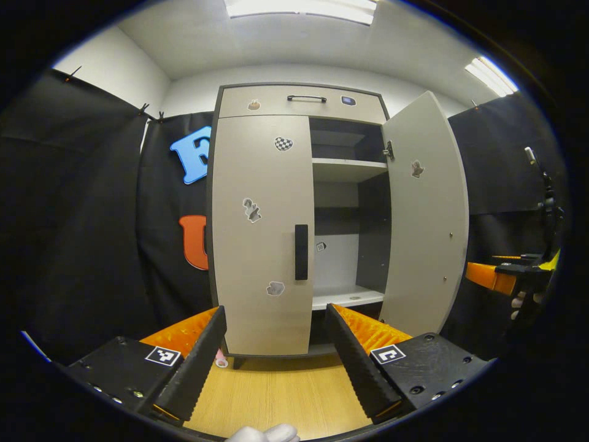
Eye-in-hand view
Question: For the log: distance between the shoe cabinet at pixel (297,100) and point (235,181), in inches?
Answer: About 12.6 inches.

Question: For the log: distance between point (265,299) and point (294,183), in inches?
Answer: About 13.4 inches.

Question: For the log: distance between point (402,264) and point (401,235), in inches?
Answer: About 3.4 inches.

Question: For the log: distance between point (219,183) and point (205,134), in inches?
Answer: About 24.6 inches.

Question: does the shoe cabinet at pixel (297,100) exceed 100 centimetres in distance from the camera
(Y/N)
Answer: N.

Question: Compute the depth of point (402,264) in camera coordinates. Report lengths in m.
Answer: About 0.445 metres.

